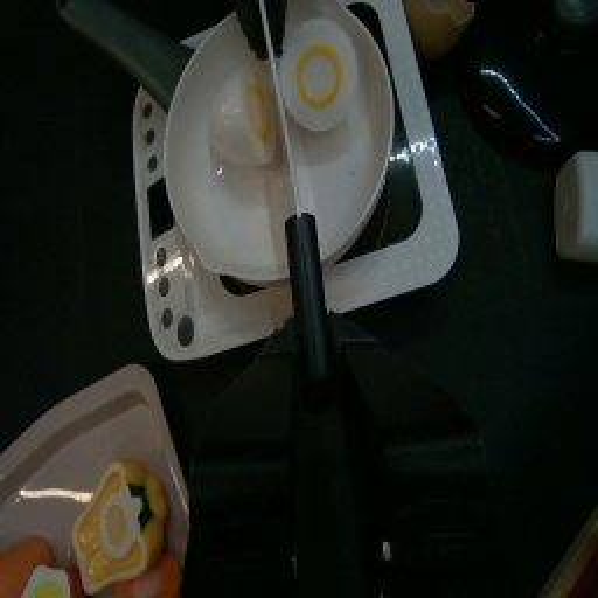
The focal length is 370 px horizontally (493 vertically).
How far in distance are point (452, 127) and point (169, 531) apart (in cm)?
26.8

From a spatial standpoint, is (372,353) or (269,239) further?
(269,239)

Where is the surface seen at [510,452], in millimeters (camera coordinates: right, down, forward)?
(119, 64, 203)

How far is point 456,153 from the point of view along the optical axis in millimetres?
238

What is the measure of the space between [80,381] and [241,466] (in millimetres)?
249

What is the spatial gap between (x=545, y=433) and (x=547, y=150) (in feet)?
0.406

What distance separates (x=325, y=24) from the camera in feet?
0.656

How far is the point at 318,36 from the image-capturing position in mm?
201

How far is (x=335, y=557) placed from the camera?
0.701 feet

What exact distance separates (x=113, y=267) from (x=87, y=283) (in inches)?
0.94

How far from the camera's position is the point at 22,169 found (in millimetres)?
323

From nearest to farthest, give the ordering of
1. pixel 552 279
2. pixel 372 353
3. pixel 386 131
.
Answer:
pixel 372 353
pixel 386 131
pixel 552 279

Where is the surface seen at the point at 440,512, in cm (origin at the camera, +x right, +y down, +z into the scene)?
(2.8, 3.2, 7.3)

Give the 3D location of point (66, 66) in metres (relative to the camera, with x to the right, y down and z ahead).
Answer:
(-0.214, -0.162, 0.335)

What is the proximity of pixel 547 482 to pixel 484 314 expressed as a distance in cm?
7.5

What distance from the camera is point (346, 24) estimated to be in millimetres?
195

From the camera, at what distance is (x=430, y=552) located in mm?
69

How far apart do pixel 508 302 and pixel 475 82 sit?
4.15 inches

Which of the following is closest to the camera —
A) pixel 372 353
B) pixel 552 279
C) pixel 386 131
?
pixel 372 353

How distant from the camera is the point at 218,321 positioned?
21.9 centimetres

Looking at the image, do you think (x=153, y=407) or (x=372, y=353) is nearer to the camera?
(x=372, y=353)

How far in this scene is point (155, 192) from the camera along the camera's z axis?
248 mm

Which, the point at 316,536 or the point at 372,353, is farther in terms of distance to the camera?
the point at 316,536
